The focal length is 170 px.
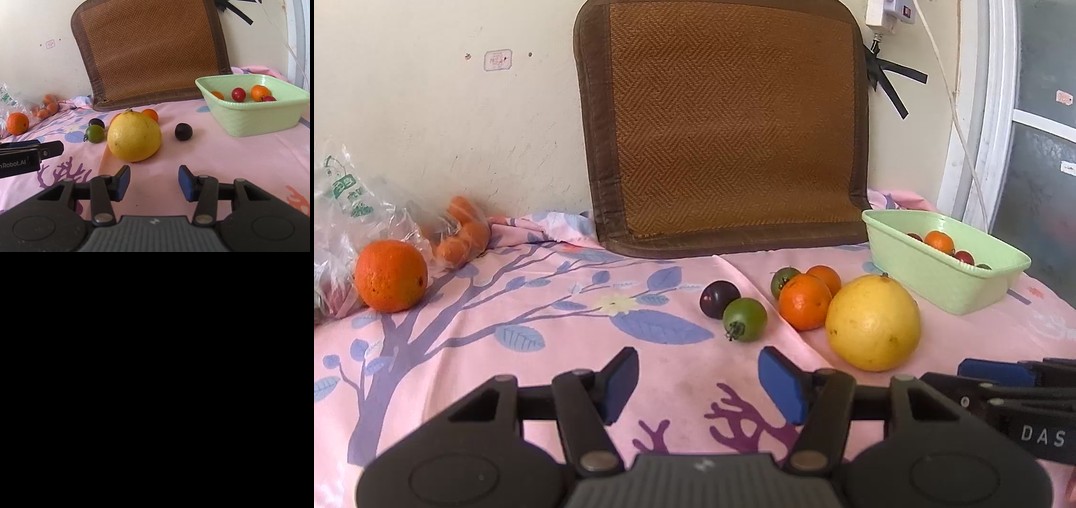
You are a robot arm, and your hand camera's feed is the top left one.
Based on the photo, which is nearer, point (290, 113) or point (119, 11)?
point (290, 113)

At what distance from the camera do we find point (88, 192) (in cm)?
8.7

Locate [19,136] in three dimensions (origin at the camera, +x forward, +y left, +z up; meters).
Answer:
(0.340, 0.355, -0.025)

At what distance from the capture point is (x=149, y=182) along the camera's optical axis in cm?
16.6

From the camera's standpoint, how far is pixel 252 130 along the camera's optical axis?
0.20 m

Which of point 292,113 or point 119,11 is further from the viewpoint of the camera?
point 119,11

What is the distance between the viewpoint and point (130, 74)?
443 millimetres

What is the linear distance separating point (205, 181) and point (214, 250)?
0.05m

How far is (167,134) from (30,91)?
0.52 meters

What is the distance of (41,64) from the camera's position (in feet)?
1.42

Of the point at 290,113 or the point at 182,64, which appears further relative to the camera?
the point at 182,64

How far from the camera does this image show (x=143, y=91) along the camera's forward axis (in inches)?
17.39

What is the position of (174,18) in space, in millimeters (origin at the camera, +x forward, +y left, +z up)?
(366, -49, 270)

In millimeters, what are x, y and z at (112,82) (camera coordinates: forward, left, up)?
(456, 119, 123)

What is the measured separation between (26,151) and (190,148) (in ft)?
0.59

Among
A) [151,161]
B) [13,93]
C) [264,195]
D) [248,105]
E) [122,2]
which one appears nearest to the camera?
[264,195]

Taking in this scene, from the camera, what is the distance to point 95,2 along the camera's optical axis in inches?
13.59

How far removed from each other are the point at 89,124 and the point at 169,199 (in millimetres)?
188

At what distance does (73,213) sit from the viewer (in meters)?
0.05

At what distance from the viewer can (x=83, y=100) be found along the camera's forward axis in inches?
17.72

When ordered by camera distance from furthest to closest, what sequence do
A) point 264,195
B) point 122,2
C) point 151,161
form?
1. point 122,2
2. point 151,161
3. point 264,195

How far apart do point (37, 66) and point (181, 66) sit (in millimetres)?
455

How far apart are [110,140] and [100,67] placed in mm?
321
